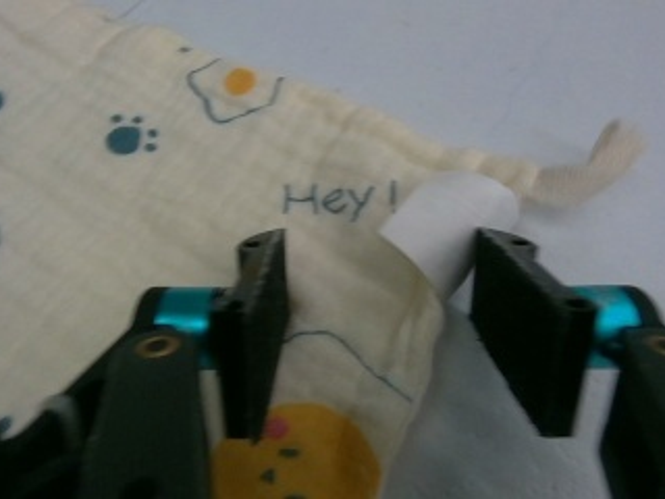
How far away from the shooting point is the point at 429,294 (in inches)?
3.58

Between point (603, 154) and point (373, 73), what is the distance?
72 mm

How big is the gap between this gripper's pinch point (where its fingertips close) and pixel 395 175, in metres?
0.03

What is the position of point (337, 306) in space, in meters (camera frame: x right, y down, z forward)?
(0.001, 0.014, 0.109)

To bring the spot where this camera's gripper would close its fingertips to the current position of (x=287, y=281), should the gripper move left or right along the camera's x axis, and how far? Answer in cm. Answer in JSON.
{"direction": "left", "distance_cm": 1.9}

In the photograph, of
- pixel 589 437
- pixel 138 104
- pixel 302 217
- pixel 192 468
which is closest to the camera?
pixel 192 468

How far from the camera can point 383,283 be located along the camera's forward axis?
9.7 cm

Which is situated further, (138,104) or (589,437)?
(138,104)

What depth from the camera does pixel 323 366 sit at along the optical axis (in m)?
0.10

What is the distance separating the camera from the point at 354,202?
0.394ft

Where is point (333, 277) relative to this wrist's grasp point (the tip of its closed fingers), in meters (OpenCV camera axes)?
(-0.009, 0.000, -0.009)

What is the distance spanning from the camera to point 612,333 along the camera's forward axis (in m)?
0.07

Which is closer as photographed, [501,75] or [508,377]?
[508,377]

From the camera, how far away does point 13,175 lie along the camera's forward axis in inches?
5.09

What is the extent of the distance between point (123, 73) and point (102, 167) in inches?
1.49

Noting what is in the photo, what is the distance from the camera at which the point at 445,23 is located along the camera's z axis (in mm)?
153

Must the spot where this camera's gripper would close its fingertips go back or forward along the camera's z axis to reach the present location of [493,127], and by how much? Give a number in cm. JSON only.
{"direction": "forward", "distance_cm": 2.0}

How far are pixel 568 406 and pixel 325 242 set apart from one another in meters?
0.07

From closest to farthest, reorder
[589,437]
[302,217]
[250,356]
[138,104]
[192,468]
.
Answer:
[192,468]
[250,356]
[589,437]
[302,217]
[138,104]

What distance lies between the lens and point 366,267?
0.324ft

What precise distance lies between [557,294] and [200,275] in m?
0.08

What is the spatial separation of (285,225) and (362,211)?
2.0 cm

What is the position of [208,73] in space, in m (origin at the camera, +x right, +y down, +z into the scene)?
(-0.040, -0.057, 0.146)

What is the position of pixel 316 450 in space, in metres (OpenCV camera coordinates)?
(-0.003, 0.042, 0.095)

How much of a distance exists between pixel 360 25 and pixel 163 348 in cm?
13.1

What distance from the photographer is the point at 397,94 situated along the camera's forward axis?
0.14 metres

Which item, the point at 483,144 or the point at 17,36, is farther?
the point at 17,36
